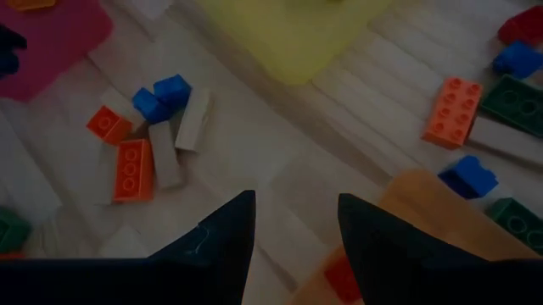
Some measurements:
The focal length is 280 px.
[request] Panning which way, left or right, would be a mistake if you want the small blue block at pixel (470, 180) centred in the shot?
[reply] left
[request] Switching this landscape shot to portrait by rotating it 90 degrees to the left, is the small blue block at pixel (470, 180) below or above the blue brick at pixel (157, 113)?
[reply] above
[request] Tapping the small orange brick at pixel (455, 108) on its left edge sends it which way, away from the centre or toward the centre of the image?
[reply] away from the centre
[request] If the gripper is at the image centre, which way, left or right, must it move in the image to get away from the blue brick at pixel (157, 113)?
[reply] right
